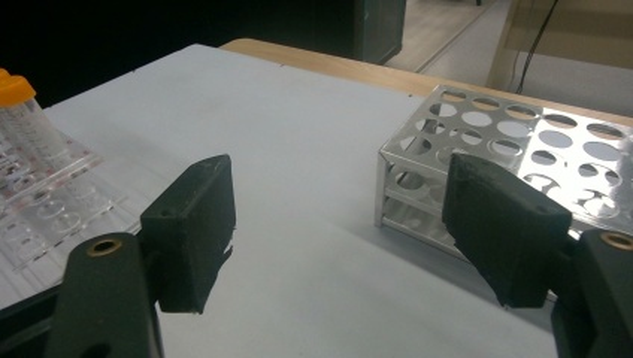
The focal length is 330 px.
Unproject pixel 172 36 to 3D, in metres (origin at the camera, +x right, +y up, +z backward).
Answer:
(-0.508, 0.504, -1.139)

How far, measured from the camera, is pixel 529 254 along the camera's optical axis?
0.218 ft

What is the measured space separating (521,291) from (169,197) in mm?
83

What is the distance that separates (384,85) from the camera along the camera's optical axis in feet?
1.50

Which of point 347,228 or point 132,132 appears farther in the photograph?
point 132,132

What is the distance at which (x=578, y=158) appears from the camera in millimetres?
181

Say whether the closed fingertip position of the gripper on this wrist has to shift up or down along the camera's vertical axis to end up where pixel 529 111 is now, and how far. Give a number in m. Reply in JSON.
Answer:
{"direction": "up", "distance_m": 0.053}

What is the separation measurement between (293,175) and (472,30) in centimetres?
271.4

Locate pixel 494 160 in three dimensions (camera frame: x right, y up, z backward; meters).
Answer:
(0.102, 0.011, -0.185)

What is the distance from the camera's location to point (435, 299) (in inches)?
8.00

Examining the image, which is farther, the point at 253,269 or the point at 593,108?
the point at 593,108

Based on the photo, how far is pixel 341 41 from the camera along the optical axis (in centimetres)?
148.6

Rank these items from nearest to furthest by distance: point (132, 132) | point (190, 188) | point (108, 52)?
point (190, 188)
point (132, 132)
point (108, 52)

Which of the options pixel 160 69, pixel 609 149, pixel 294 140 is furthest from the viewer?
pixel 160 69

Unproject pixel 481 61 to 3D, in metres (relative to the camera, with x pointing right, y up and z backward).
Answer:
(1.042, 0.741, -2.036)

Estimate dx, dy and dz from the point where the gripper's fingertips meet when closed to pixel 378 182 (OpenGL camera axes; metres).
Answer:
(0.033, 0.004, -0.109)

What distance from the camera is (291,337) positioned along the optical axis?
7.54 inches

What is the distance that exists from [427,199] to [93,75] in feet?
3.40

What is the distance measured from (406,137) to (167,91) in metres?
0.36

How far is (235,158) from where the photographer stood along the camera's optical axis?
12.72 inches

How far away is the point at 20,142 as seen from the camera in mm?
234

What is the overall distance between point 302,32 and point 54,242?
1351 millimetres

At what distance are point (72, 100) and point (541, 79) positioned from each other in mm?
2141

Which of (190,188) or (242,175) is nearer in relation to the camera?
(190,188)

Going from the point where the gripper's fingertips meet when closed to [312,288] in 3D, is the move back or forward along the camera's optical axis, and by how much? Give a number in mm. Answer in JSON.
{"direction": "forward", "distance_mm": 102}

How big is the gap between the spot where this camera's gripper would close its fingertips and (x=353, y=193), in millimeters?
167

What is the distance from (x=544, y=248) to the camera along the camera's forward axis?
0.216ft
